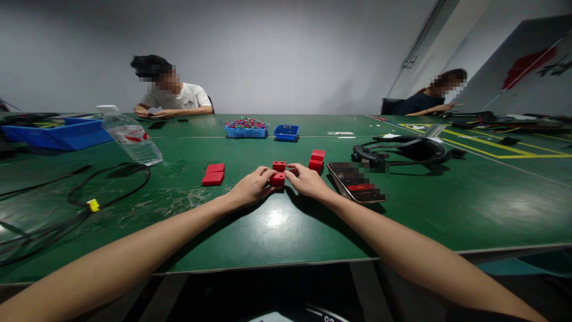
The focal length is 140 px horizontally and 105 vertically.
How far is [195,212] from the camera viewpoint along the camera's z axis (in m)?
0.239

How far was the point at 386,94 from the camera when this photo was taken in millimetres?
2973

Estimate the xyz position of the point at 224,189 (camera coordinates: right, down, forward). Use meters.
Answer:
(-0.149, 0.115, 0.353)

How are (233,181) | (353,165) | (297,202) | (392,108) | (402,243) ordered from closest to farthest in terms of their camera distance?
1. (402,243)
2. (297,202)
3. (233,181)
4. (353,165)
5. (392,108)

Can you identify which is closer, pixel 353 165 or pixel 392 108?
pixel 353 165

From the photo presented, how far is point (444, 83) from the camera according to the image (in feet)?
4.884

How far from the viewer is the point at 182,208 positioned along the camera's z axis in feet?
0.979

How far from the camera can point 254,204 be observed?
0.954 feet

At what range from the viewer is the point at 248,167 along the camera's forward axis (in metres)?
0.452

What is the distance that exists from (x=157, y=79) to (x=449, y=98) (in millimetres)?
4204

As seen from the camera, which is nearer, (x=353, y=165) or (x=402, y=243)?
(x=402, y=243)

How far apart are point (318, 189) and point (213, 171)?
29.8cm

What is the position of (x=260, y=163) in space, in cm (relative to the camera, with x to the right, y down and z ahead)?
(-7.5, 3.7, 47.4)

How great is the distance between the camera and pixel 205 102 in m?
1.222

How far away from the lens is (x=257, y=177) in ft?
1.022

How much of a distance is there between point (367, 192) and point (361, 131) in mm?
675

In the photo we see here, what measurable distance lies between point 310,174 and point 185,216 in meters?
0.250

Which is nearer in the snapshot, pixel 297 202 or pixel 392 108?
pixel 297 202

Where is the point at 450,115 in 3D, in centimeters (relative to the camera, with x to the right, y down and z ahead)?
(167.0, -52.6, 135.8)

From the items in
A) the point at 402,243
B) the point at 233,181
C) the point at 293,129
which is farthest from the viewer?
the point at 293,129

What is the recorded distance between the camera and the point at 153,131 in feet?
2.504

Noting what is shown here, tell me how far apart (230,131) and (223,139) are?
0.064m

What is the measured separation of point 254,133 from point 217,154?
234 mm
